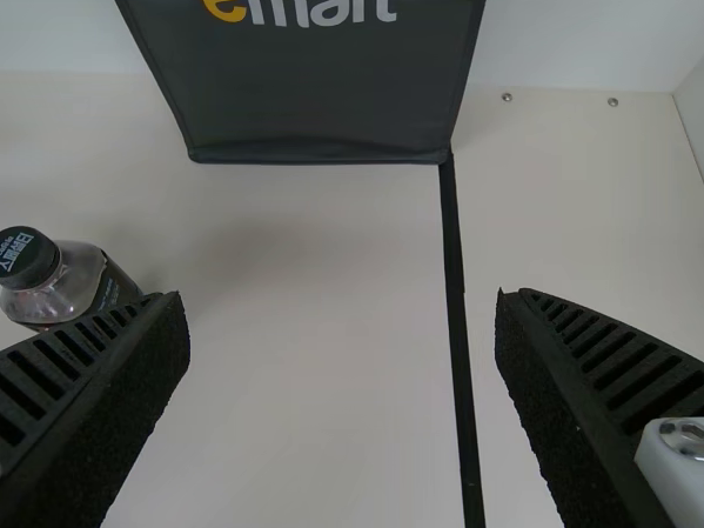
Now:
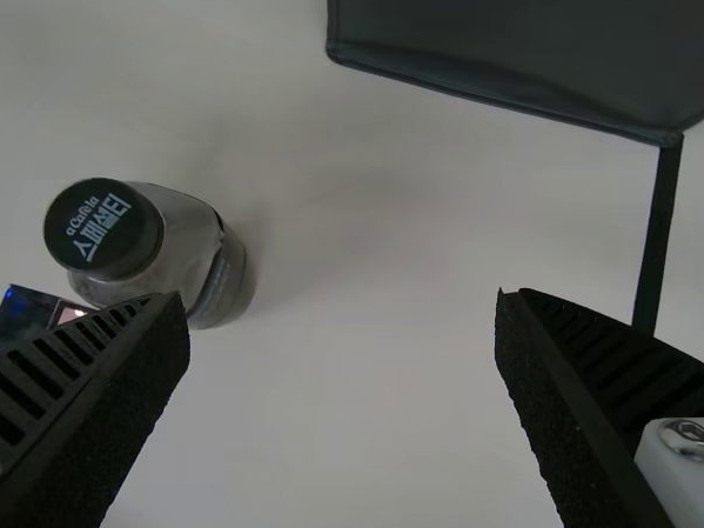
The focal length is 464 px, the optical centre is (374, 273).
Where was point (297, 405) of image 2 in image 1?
[201, 400]
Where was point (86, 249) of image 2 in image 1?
[7, 265]
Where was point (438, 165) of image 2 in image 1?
[282, 211]
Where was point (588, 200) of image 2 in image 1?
[394, 210]
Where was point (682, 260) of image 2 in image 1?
[471, 233]
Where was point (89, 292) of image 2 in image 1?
[15, 308]
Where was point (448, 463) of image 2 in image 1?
[325, 416]
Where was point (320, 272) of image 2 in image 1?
[205, 301]
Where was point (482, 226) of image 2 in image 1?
[320, 244]
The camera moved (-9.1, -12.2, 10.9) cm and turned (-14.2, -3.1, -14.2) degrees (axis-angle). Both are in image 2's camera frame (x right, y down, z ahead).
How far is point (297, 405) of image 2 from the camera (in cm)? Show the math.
Match in image 1: (201, 400)
Lens distortion: small
Corrected for the turn = (201, 400) rotated by (14.2, 3.1, 14.2) degrees = (222, 241)
Parallax in y = 241 - 405 = -164 px
Pixels from centre = 241 - 273 = -32 px
Depth = (focal length * move down - pixels from centre * move ahead) / parallax = (464 * (-12.2) - (-32) * 10.9) / (-164) = (-5660.8 - (-348.8)) / (-164) = -5312 / (-164) = 32.4 cm
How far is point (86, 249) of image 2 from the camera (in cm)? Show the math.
Match in image 1: (7, 265)
Lens distortion: small
Corrected for the turn = (7, 265) rotated by (14.2, 3.1, 14.2) degrees = (53, 61)
Parallax in y = 61 - 249 = -188 px
Pixels from centre = 61 - 273 = -212 px
Depth = (focal length * move down - pixels from centre * move ahead) / parallax = (464 * (-12.2) - (-212) * 10.9) / (-188) = (-5660.8 - (-2310.8)) / (-188) = -3350 / (-188) = 17.8 cm
